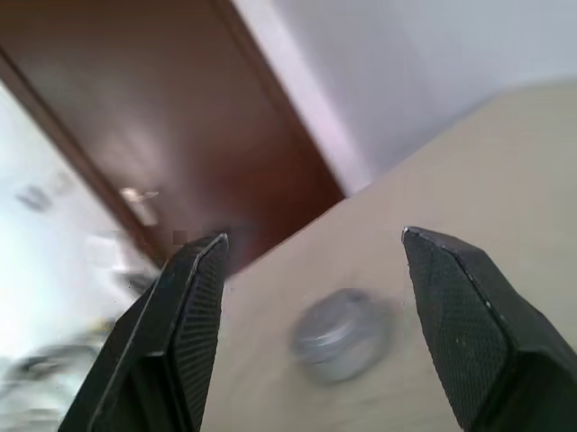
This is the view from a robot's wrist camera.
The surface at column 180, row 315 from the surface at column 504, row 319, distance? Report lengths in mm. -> 58
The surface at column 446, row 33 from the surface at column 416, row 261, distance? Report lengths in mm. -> 874
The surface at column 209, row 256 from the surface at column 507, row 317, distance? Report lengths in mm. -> 61
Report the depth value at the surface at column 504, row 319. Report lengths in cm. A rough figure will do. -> 6
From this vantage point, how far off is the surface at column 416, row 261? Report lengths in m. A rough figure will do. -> 0.10
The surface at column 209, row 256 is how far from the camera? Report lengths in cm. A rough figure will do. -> 8
